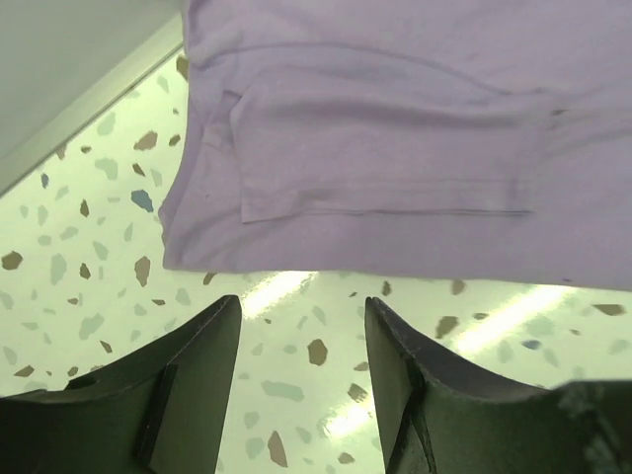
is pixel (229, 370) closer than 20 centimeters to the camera yep
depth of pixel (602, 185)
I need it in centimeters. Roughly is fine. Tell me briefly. From the viewpoint of this photo, pixel (602, 185) is 25 centimeters away.
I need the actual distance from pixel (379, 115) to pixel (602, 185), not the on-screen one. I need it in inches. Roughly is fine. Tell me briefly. The distance separating pixel (379, 115) and pixel (602, 185) is roughly 6 inches.
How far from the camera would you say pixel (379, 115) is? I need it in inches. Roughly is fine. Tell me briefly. Looking through the camera, pixel (379, 115) is about 10 inches away.
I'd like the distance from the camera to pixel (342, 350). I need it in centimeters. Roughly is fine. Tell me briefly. The depth of pixel (342, 350) is 27 centimeters.
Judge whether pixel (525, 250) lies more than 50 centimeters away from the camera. nope
